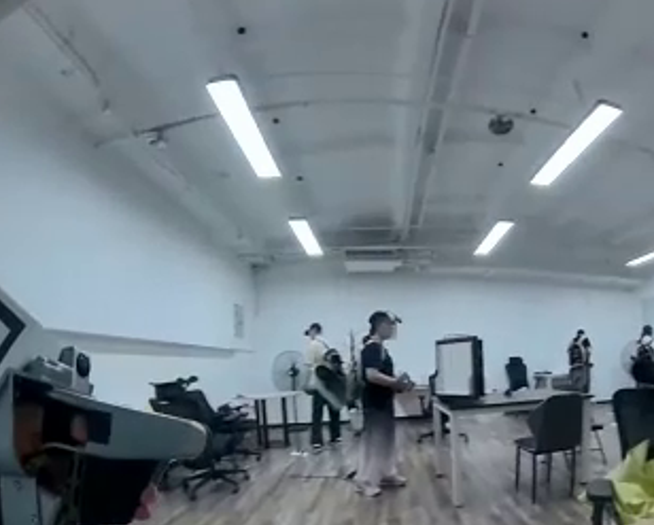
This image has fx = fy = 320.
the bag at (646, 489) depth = 0.54 meters.
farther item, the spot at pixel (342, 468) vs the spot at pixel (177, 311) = The spot at pixel (177, 311).
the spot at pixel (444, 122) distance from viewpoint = 3.10 meters.
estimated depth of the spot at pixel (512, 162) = 3.69 meters.
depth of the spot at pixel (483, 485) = 1.89 meters.
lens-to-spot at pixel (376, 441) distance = 2.35 meters.
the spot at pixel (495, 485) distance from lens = 1.84 meters.
